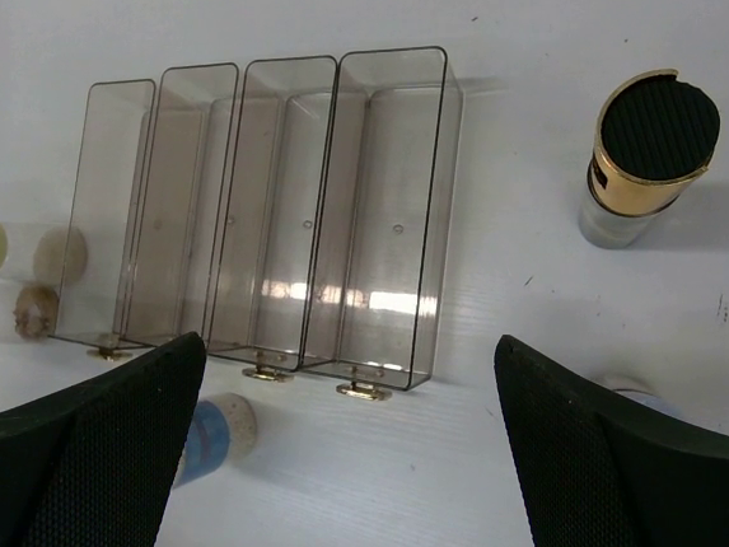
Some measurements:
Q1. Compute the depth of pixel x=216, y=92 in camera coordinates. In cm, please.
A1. Its depth is about 45.0 cm.

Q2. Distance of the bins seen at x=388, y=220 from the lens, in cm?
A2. About 39.2 cm from the camera.

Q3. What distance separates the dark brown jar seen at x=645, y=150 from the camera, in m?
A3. Around 0.179 m.

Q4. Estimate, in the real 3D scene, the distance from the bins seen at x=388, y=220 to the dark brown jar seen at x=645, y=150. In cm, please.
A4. Best guess: 22.9 cm.

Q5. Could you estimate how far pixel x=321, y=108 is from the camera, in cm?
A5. Estimated at 42.3 cm.

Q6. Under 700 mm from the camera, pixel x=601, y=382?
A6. Yes.

